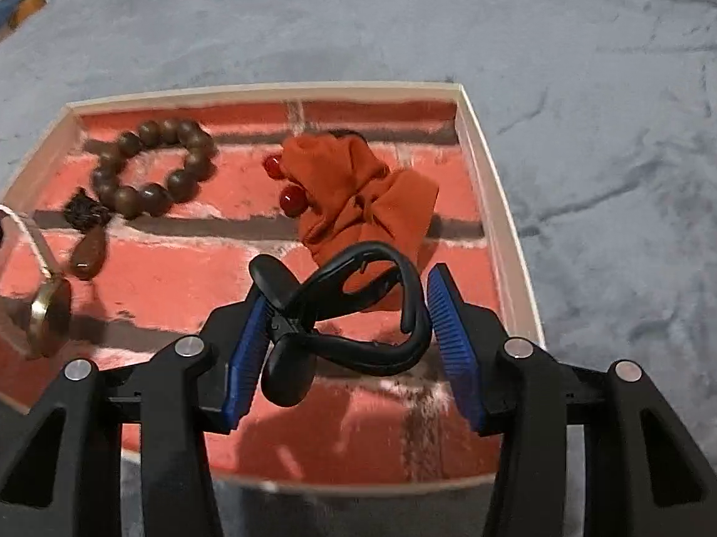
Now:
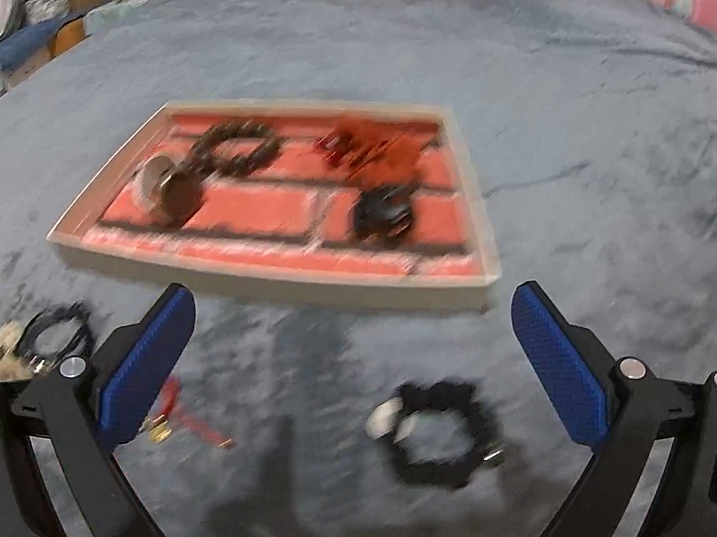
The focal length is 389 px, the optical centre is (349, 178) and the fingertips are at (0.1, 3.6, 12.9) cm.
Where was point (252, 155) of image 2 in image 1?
[170, 181]
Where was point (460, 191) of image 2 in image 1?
[488, 235]
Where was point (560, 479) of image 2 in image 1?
out of view
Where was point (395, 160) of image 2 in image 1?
[388, 194]
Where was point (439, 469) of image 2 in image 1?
out of view
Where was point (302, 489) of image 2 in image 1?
out of view
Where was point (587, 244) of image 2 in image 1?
[673, 318]
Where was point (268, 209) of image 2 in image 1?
[189, 282]
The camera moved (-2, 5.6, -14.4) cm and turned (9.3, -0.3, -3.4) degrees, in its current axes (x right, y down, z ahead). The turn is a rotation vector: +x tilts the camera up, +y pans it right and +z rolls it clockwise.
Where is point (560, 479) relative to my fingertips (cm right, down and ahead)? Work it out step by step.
In image 1: out of view, so can't triangulate
Estimated depth ≈ 14.3 cm
Right of the camera ≈ 11.9 cm
Down from the camera ≈ 16.9 cm
From the fingertips = (right, down, depth) − fingertips = (11.9, 16.9, 14.3) − (0.1, 3.6, 12.9) = (11.8, 13.3, 1.4) cm
Between the fingers? no
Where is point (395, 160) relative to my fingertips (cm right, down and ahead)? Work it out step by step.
In image 1: (388, 194)
Lens distortion: small
With the camera's turn undone = (388, 194) rotated by (-9.3, 0.3, 3.4) degrees = (388, 261)
Disparity in y = 261 − 160 = 101 px
Pixels from centre = 261 − 178 = 83 px
Depth = (focal length × move down − pixels from centre × move ahead) / disparity = (389 × 5.6 − 83 × (-14.4)) / 101 = (2178.4 − (-1195.2)) / 101 = 3373.6 / 101 = 33.4 cm
Right of the camera = (x − centre x) × depth / focal length = (395 − 349) × 33.4 / 389 = 3.9 cm
Down from the camera = (y − centre y) × depth / focal length = (160 − 178) × 33.4 / 389 = -1.5 cm
From the fingertips = (right, down, depth) − fingertips = (3.9, -1.5, 33.4) − (0.1, 3.6, 12.9) = (3.8, -5.1, 20.5) cm
Between the fingers? no
